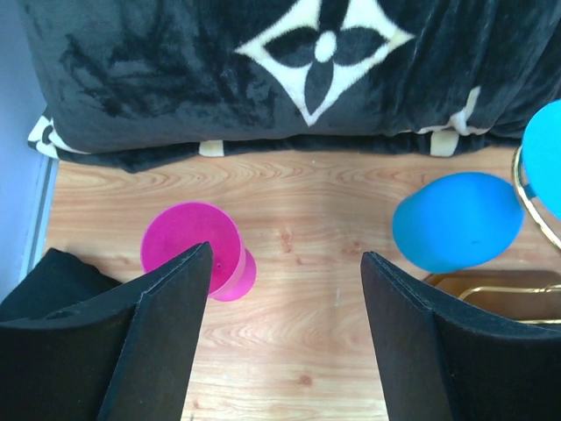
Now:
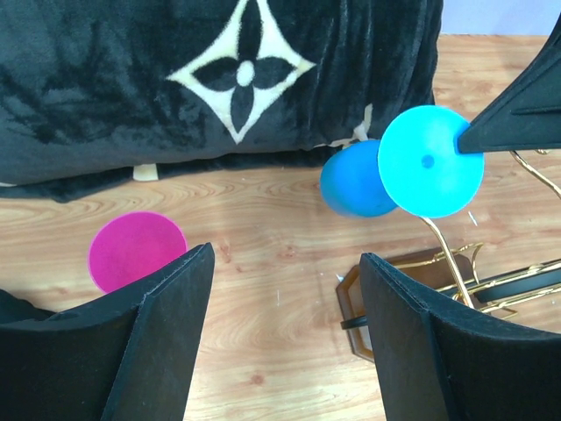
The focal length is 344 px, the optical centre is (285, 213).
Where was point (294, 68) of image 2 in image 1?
[385, 41]
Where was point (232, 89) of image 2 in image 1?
[308, 65]
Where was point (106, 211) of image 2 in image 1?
[171, 185]
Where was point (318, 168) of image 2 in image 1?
[400, 156]
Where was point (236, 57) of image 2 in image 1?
[316, 27]
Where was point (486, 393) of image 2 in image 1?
on the gripper
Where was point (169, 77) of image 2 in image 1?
[238, 50]
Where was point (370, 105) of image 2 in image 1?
[477, 88]
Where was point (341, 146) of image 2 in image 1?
[430, 132]
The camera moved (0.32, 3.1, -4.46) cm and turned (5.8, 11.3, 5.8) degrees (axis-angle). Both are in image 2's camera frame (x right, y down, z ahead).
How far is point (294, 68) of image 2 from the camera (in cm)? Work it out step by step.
Match in image 1: (385, 41)
Lens distortion: small
Corrected for the turn = (385, 41) rotated by (-5.8, -11.3, -5.8) degrees = (297, 82)
Disparity in y = 82 − 68 = 14 px
Pixels from centre = 82 − 213 = -131 px
Depth = (focal length × move down − pixels from centre × move ahead) ÷ disparity = (344 × 3.1 − (-131) × (-4.46)) ÷ 14 = (1066.4 − 584.26) ÷ 14 = 482.14 ÷ 14 = 34.4 cm
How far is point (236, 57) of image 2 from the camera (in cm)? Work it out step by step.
Match in image 1: (316, 27)
Lens distortion: small
Corrected for the turn = (316, 27) rotated by (-5.8, -11.3, -5.8) degrees = (232, 70)
Disparity in y = 70 − 57 = 13 px
Pixels from centre = 70 − 213 = -143 px
Depth = (focal length × move down − pixels from centre × move ahead) ÷ disparity = (344 × 3.1 − (-143) × (-4.46)) ÷ 13 = (1066.4 − 637.78) ÷ 13 = 428.62 ÷ 13 = 33.0 cm
